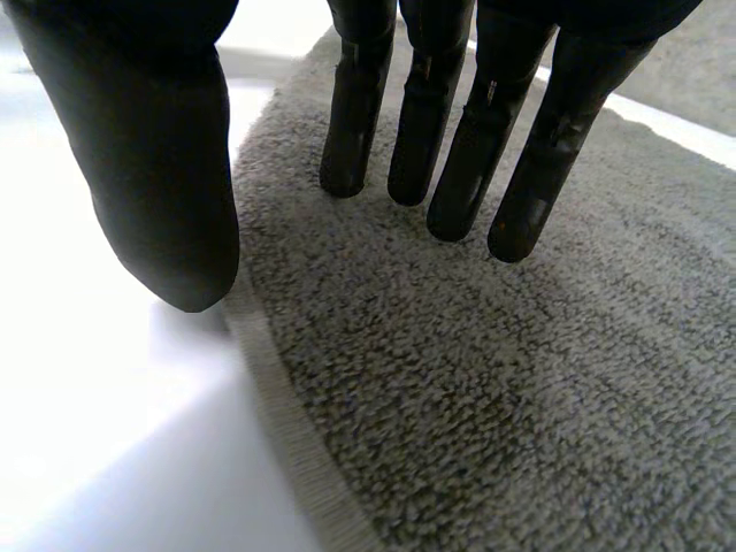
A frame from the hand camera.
Say the depth of the surface at (715, 113). Use mm. Just the number. 580
Report the depth value at the surface at (667, 125). Use mm. Just the number. 566
In this picture, how far from the camera is the surface at (665, 100), in mm? Just the number. 608
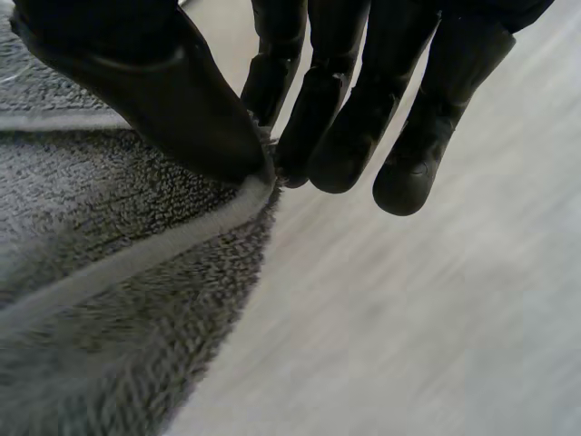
Say the depth of the surface at (565, 112). Use mm. Just the number. 575
Report the depth value at the surface at (377, 224). Use mm. Just the number. 587
In this picture, how far from the camera is the surface at (453, 241), in mm? Just the number. 554
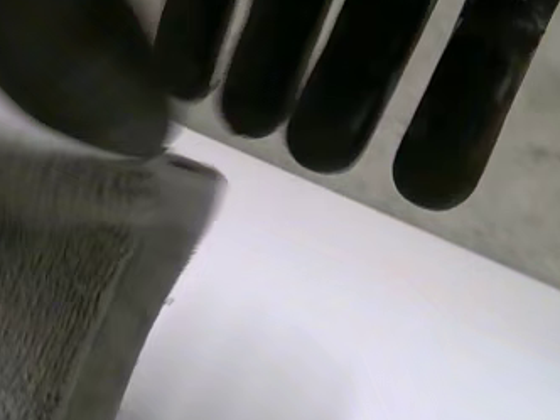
Say the depth of the surface at (479, 240). Use mm. Just the number. 627
Report the depth value at the surface at (490, 247). Use mm. Just the number. 627
In this picture, how far from the camera is the surface at (417, 285), in mm? Just the number. 515
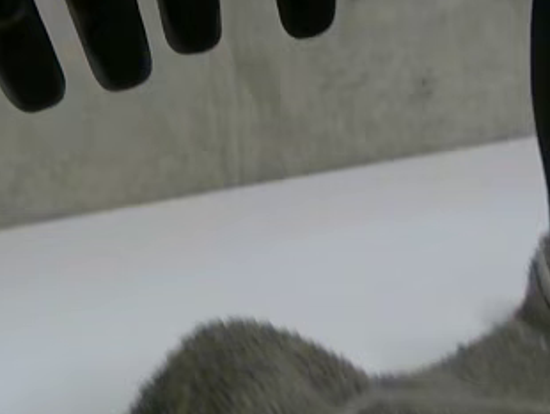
Say the depth of the surface at (180, 71). Use mm. Just the number. 645
Report the depth value at the surface at (142, 244). Use mm. Just the number. 576
In this picture, how far from the camera is the surface at (524, 238), in mm? Just the number. 530
